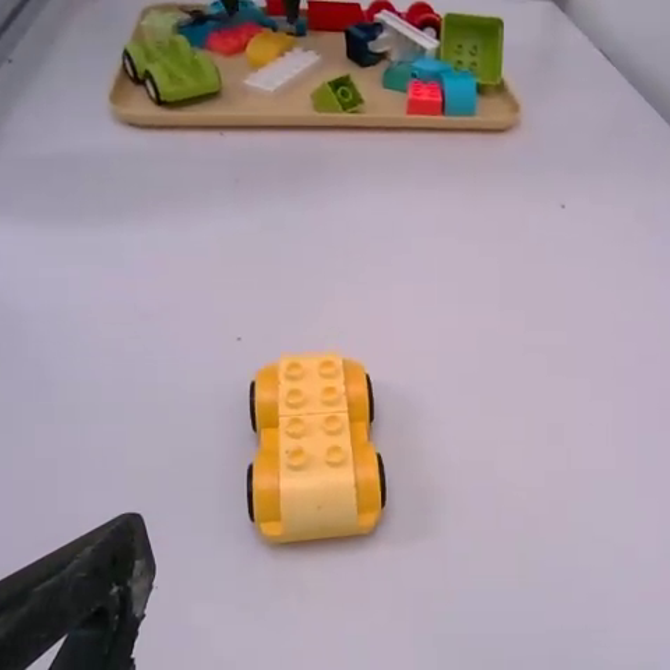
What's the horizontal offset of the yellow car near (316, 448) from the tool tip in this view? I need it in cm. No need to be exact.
left: 4
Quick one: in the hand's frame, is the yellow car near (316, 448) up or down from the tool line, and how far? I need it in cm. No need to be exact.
down: 7
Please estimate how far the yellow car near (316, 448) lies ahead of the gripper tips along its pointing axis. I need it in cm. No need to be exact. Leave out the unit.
12
